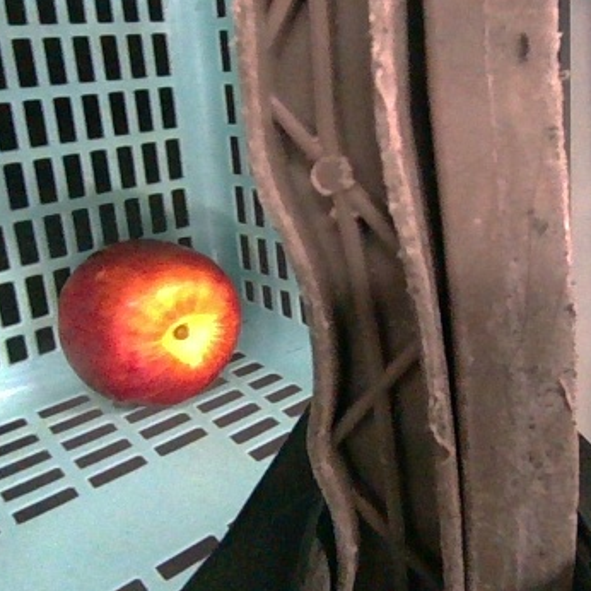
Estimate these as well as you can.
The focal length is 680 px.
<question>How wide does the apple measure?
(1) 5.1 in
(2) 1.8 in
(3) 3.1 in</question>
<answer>(3)</answer>
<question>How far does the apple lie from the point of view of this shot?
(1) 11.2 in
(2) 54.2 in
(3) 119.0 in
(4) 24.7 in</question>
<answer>(1)</answer>
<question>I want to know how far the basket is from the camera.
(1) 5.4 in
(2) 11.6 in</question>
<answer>(2)</answer>
